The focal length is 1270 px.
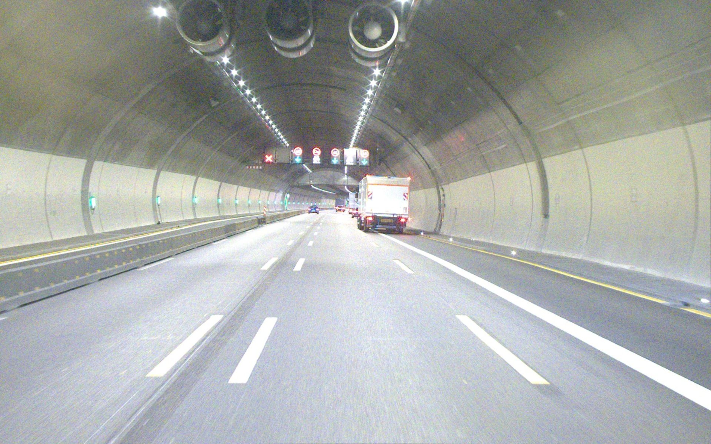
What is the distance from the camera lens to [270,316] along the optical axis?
1681 cm

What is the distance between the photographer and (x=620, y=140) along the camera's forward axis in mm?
30595

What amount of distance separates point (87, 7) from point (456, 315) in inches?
758

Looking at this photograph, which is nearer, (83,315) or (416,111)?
(83,315)

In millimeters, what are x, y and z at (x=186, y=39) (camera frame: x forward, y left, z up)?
(44642, 5863, 6230)

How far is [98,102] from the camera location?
145 feet

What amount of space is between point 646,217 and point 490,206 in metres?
30.7

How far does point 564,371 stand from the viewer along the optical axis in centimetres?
1163

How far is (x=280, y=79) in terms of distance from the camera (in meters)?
67.3

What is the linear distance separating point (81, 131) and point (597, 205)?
19.4 m

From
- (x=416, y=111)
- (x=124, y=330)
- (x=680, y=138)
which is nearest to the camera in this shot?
(x=124, y=330)

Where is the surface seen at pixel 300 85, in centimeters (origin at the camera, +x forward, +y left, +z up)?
(7214, 300, 745)

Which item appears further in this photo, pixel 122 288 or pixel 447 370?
pixel 122 288

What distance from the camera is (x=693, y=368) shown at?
11928mm

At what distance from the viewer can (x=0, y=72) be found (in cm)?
3223

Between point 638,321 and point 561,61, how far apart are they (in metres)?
15.5

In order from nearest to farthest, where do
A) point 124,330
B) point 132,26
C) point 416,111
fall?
point 124,330 < point 132,26 < point 416,111

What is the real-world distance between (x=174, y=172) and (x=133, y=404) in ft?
211

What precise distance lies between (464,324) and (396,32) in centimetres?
2365

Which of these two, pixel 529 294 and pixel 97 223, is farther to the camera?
pixel 97 223

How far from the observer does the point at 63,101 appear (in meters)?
39.9

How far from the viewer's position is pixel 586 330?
50.5ft

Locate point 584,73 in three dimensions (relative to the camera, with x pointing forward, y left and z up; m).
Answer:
(30.25, -5.51, 3.41)
